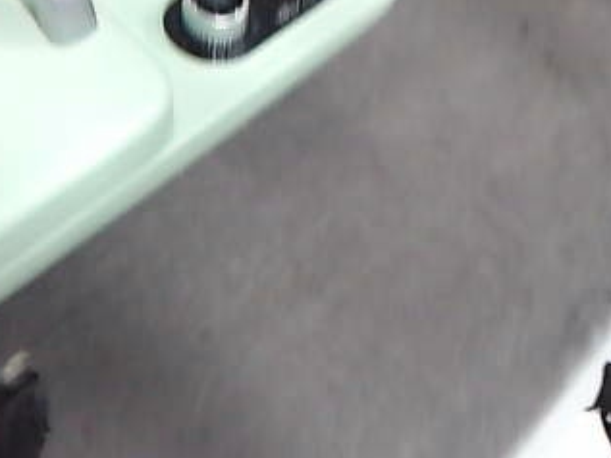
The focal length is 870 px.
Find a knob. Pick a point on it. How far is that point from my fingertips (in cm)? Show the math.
Where the fingertips would meet: at (333, 391), depth ≈ 12.3 cm
Knob: at (216, 2), depth ≈ 42.9 cm
Ahead = object depth - fingertip depth = 42.9 - 12.3 = 30.6 cm
Right of the fingertips ≈ -5.5 cm
Down from the fingertips ≈ -11.8 cm
Distance = √(ahead² + right² + down²) = √(30.6² + (-5.5)² + (-11.8)²) = 33.3 cm
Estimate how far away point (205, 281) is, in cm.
43.6
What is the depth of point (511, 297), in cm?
46.3
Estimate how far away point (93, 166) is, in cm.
36.3
